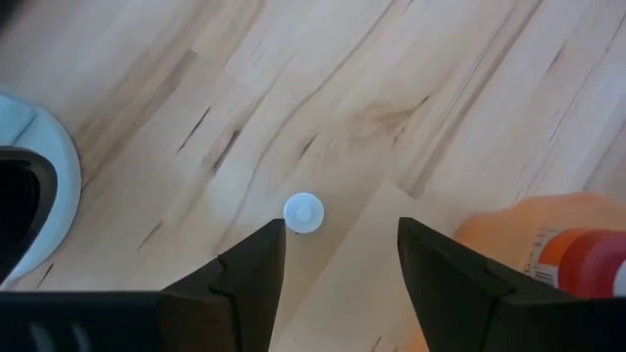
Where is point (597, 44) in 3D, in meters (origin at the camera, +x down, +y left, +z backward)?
(-0.078, -0.163, -0.181)

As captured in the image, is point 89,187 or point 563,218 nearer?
point 563,218

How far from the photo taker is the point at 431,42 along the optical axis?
0.591 ft

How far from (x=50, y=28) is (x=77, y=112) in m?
0.05

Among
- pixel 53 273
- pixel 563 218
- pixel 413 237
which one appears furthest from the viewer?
pixel 53 273

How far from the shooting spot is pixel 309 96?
17.6cm

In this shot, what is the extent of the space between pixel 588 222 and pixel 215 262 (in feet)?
0.42

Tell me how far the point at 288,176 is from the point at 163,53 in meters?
0.10

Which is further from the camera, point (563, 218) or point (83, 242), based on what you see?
point (83, 242)

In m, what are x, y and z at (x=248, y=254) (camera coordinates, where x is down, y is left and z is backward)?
(0.018, 0.016, -0.077)

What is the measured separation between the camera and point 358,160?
17.3cm

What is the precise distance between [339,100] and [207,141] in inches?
2.98

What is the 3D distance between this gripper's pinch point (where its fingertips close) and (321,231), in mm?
61

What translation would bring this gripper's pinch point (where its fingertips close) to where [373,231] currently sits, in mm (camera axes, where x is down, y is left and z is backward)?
(9, -21, -60)

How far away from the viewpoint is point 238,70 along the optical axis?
0.18 m

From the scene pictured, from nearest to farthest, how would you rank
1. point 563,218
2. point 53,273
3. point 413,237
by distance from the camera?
point 413,237 → point 563,218 → point 53,273

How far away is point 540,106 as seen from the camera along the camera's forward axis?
178 millimetres

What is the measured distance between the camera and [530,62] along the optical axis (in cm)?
18.0

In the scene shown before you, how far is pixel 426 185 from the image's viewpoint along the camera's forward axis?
172mm

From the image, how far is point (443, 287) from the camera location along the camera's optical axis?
2.94 inches

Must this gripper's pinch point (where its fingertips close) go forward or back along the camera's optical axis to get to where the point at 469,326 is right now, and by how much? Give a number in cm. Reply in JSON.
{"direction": "back", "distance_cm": 4.5}

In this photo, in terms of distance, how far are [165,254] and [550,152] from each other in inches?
8.55

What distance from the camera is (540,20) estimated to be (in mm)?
182

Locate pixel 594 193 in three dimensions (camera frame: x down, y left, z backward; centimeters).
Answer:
(0.8, -15.4, -17.3)

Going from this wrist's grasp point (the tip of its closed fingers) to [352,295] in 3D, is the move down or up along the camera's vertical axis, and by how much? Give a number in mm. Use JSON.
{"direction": "down", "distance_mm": 42}
